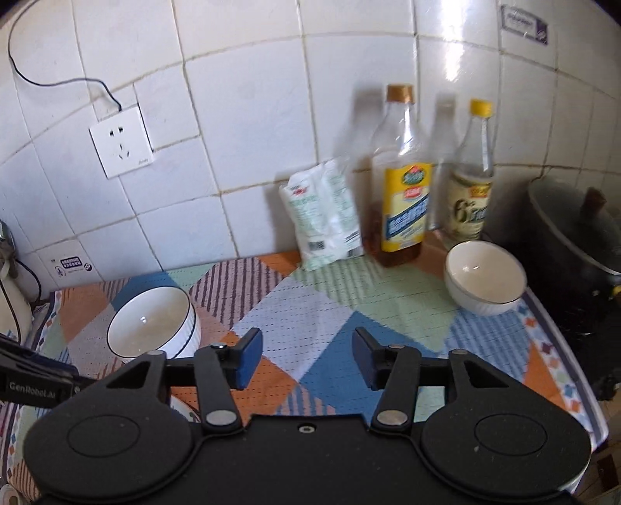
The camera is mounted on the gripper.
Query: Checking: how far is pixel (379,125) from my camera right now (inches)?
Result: It's 14.1 inches away.
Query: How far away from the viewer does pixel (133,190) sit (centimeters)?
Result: About 37.8 centimeters.
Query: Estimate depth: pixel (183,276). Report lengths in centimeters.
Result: I'd say 46.4 centimeters.
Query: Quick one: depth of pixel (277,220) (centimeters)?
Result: Looks like 45.0 centimeters.
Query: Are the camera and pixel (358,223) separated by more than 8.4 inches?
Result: Yes.
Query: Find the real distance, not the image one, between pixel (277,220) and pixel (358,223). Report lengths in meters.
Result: 0.126 meters or so.
